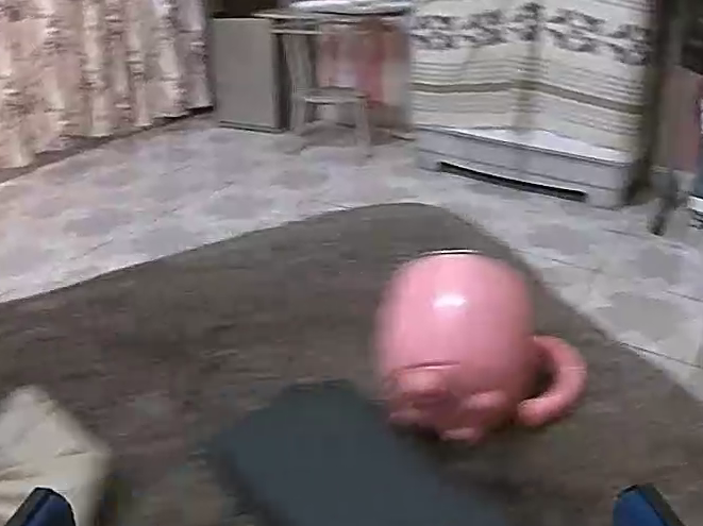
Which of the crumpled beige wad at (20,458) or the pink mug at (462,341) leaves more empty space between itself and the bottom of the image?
The pink mug

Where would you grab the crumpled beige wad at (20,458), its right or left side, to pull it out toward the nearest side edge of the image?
Left

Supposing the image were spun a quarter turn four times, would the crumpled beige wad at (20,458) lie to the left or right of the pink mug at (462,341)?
Left

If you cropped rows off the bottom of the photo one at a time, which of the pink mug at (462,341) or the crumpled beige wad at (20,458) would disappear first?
The crumpled beige wad

